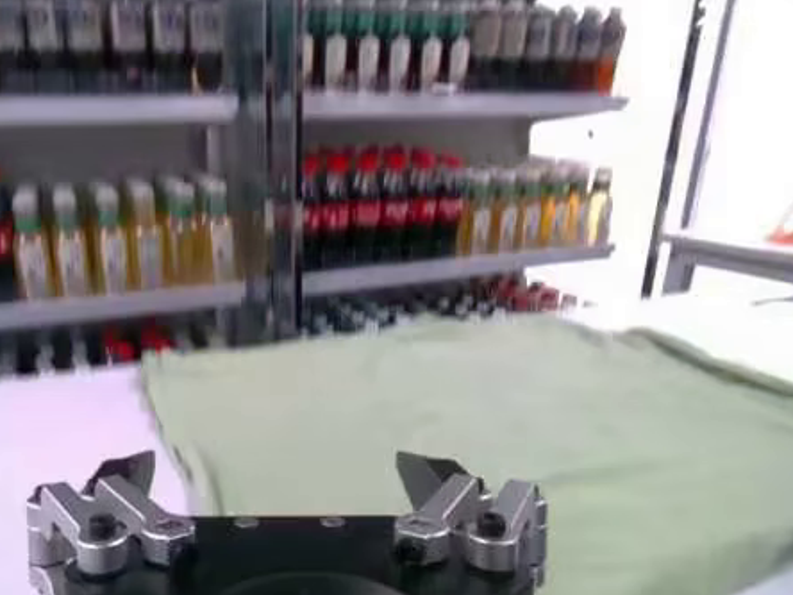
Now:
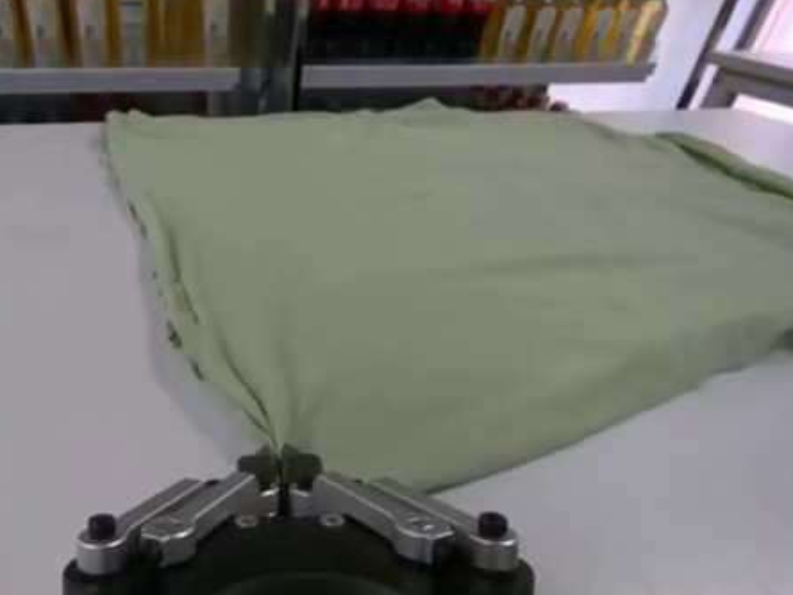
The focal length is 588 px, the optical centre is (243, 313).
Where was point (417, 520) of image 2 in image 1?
on the gripper
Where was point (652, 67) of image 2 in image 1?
[613, 245]
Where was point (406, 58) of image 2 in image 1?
[392, 260]
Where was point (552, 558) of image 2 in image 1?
out of view
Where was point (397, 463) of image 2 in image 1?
out of view
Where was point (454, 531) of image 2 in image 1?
on the gripper
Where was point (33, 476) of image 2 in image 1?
out of view
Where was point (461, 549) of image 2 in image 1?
on the gripper
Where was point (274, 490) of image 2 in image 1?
out of view
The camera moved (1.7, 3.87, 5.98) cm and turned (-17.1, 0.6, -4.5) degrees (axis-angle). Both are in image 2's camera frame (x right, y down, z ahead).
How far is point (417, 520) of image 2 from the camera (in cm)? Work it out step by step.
Same point in image 1: it moves with the camera, so can't triangulate
Depth ~ 17.0 cm
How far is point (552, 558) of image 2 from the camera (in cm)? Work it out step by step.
Same point in image 1: out of view, so can't triangulate
Depth ~ 21.8 cm
